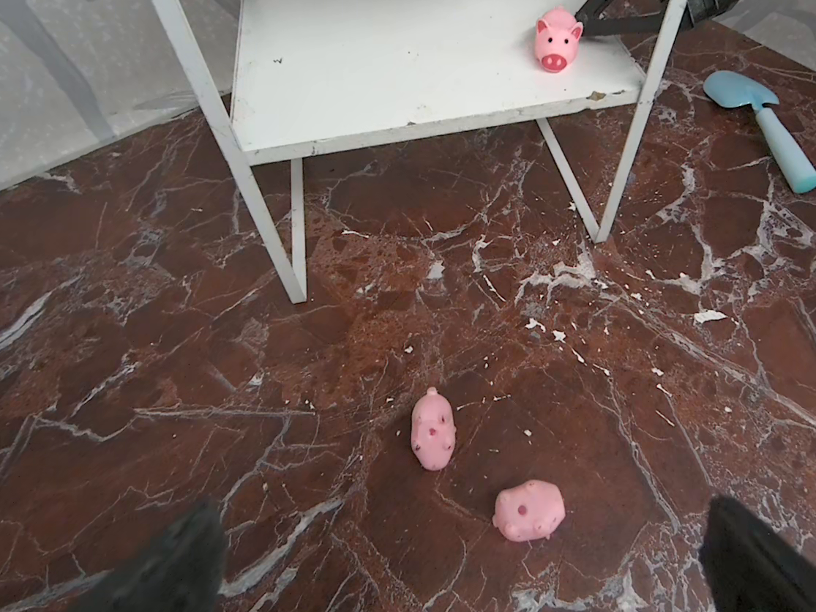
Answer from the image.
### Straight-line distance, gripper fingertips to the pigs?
317 mm

